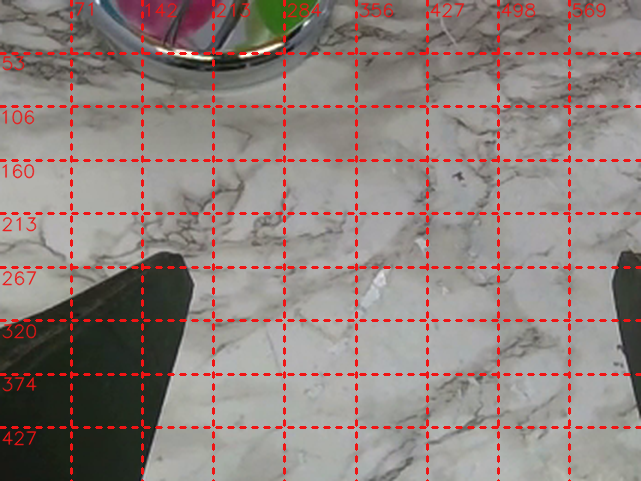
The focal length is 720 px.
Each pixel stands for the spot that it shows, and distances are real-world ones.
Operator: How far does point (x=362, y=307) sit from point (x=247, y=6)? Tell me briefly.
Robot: Approximately 171 mm.
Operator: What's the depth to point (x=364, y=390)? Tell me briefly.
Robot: Around 366 mm.
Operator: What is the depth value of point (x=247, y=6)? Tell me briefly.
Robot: 385 mm.
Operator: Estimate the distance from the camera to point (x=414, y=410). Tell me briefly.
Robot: About 368 mm.
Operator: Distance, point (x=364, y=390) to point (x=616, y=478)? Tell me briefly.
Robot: Around 147 mm, point to point.
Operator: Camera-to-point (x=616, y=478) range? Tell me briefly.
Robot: Estimated at 377 mm.
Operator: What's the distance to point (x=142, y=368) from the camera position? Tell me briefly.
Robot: Close to 134 mm.
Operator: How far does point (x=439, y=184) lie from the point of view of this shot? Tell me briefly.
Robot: About 401 mm.
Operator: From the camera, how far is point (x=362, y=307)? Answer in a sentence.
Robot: I'd estimate 376 mm.
